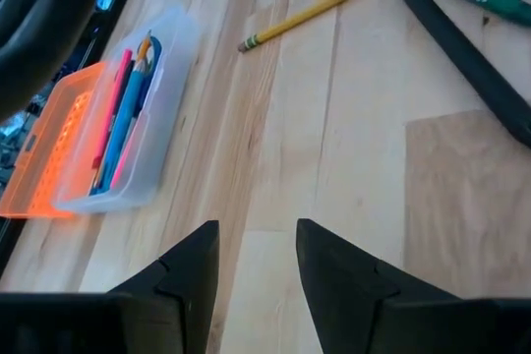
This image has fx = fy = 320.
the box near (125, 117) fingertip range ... 249 mm
